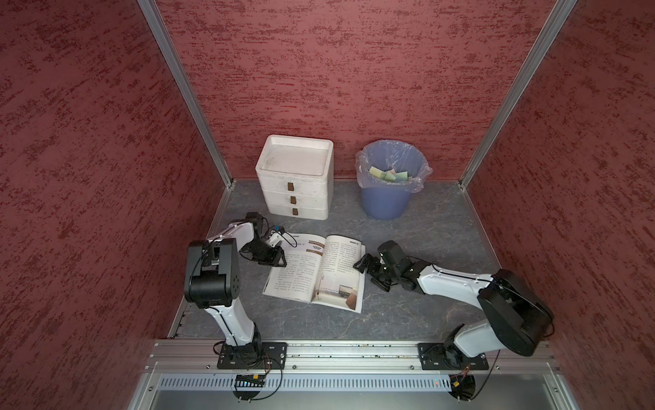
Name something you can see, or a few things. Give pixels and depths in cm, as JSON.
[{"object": "white three-drawer box", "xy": [295, 175], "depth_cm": 90.4}, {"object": "clear bin liner bag", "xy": [381, 155], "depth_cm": 100.6}]
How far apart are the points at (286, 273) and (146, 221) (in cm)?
46.8
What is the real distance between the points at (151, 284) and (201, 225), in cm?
31.9
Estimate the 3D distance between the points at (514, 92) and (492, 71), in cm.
11.6
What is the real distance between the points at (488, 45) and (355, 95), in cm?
45.3
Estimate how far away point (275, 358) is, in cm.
74.4
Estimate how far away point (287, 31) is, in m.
0.767
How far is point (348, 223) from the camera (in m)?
1.075
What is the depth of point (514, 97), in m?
0.916
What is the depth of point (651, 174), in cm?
53.0
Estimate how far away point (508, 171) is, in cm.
96.2
